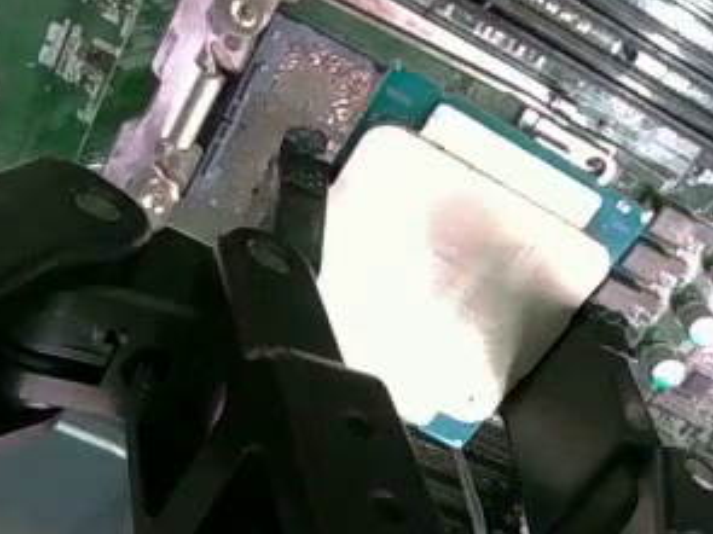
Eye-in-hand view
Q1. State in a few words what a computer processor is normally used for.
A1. Running a computer's instructions

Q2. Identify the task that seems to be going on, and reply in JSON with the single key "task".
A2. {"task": "handling a computer processor over a motherboard, likely to install or remove it"}

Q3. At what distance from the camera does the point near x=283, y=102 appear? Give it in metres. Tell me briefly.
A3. It's about 0.204 m away.

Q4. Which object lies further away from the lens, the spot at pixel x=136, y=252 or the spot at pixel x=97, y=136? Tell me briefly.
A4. The spot at pixel x=97, y=136 is more distant.

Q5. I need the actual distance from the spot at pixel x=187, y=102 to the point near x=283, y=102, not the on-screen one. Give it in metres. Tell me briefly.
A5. About 0.020 m, straight-line.

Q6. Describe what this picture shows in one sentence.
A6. Black gripper fingers are around a computer processor with a shiny metal lid and blue-green edges, above a green circuit board with metal fittings and slots.

